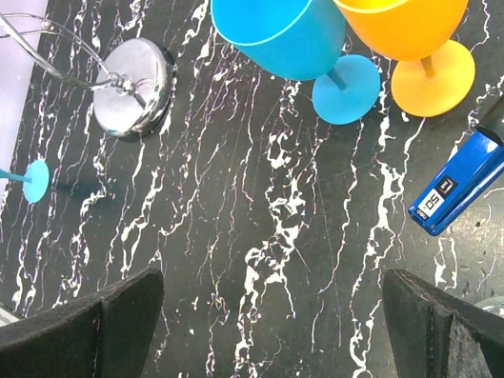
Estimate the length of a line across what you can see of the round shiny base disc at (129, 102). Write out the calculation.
Physical span: about 13.6 cm
Opposite edges: (119, 136), (150, 41)
Span in the image = sqrt((150 - 119)^2 + (136 - 41)^2) = 100 px
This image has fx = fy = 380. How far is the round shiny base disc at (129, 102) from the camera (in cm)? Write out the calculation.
Depth = focal length * physical span / span in the image = 380 * 13.6 / 100 = 51.7 cm
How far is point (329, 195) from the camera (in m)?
0.386
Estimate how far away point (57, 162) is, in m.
0.618
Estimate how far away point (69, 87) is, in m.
0.626
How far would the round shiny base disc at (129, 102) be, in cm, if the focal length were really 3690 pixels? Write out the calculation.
Depth = focal length * physical span / span in the image = 3690 * 13.6 / 100 = 501.8 cm
